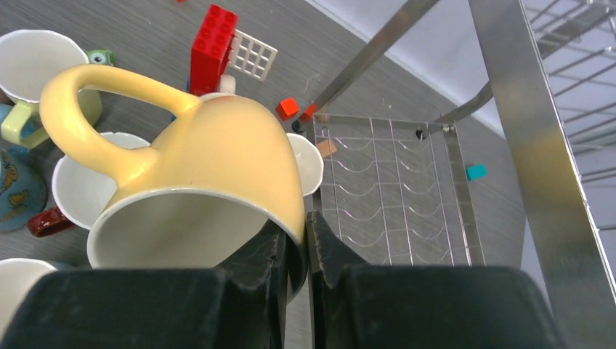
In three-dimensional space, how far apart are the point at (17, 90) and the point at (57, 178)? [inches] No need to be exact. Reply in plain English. The direct distance between the point at (17, 90) and the point at (57, 178) works out to 4 in.
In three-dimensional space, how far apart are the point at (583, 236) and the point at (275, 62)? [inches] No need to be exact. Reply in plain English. The direct distance between the point at (583, 236) and the point at (275, 62) works out to 19 in.
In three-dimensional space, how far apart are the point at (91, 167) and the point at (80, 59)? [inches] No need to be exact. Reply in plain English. The direct distance between the point at (91, 167) and the point at (80, 59) works out to 12 in.
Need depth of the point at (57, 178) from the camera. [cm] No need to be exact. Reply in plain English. The depth of the point at (57, 178) is 32 cm.
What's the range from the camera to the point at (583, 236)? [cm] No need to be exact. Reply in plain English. The point at (583, 236) is at a depth of 16 cm.
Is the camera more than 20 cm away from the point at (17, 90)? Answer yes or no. Yes.
